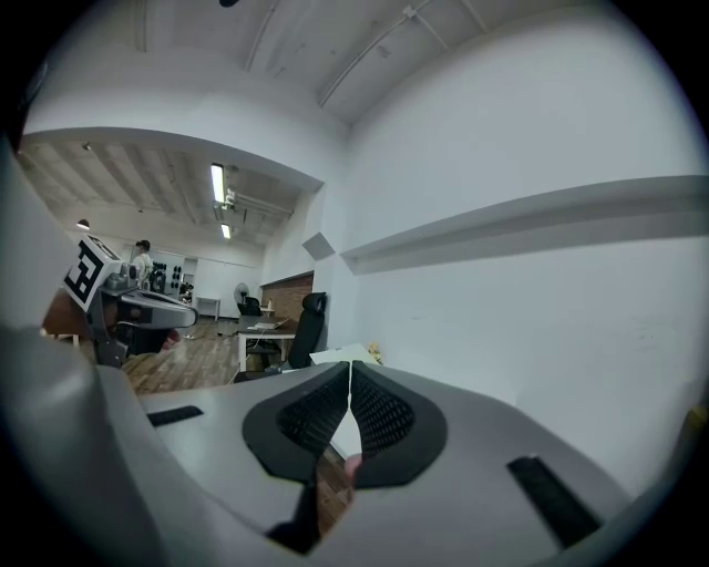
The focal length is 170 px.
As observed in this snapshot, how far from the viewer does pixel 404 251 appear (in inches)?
38.87

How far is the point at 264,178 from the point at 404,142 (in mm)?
2818

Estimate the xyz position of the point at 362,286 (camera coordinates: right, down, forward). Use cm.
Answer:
(4.6, 4.1, 125.7)

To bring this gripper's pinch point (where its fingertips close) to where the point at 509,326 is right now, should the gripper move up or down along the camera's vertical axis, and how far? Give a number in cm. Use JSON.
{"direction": "down", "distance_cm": 12.4}

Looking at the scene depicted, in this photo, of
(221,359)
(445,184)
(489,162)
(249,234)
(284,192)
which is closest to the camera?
(489,162)

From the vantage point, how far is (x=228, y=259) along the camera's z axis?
490.0cm

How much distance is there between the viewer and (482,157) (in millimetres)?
502

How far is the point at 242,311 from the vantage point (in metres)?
2.555

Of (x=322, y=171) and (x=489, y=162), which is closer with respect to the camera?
(x=489, y=162)

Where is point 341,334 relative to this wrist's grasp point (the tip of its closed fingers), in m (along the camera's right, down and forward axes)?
(-0.107, 0.362, 1.137)

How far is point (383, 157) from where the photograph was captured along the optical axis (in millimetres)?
1017

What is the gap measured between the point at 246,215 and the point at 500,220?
187.16 inches

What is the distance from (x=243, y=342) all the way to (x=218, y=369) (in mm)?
1180

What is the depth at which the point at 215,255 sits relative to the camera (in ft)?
15.269

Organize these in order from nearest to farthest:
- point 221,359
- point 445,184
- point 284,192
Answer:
point 445,184, point 221,359, point 284,192

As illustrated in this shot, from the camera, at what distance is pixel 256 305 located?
2.633m

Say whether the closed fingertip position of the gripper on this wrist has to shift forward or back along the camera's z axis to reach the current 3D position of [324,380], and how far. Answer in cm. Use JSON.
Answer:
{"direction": "back", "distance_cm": 2.7}

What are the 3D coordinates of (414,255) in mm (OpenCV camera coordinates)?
(334, -147, 927)

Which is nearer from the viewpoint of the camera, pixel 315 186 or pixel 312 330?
pixel 312 330

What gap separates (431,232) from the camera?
30.89 inches

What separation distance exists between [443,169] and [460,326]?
72.8cm

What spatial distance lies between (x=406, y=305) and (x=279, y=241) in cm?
355.9

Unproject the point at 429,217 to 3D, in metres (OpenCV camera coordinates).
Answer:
(0.329, -0.287, 0.699)

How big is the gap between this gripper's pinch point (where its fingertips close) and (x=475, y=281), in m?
0.759

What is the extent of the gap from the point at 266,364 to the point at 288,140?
6.495 ft

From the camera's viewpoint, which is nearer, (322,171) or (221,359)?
(322,171)

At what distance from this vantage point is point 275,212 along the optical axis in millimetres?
3157
